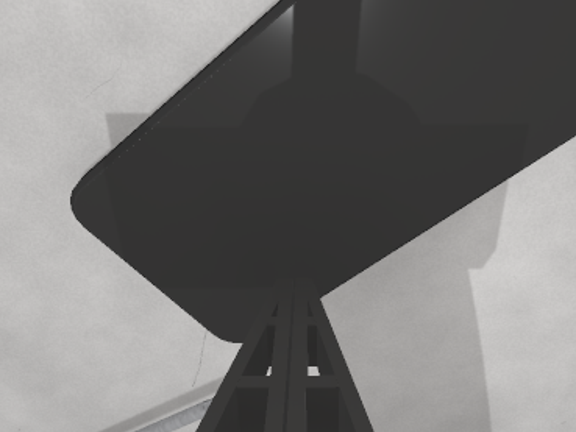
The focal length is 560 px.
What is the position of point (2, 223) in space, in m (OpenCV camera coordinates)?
(-0.084, 0.002, 0.170)

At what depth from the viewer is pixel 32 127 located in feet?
0.51

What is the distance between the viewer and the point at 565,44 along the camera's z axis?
0.419 ft

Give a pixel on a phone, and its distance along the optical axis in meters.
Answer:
(376, 108), 0.138 meters

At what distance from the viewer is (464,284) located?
6.85 inches

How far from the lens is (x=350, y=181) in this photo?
14.8 centimetres

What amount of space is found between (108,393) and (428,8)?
16.7cm

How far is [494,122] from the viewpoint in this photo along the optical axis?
13.8 cm

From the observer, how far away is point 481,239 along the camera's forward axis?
16.5cm

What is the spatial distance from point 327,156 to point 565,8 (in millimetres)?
64

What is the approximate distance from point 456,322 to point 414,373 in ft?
0.09

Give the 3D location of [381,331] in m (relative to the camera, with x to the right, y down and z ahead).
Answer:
(0.031, 0.038, 0.185)

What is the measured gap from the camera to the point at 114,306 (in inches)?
7.27

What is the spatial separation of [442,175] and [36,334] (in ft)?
0.47

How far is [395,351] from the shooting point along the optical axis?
18.9 cm
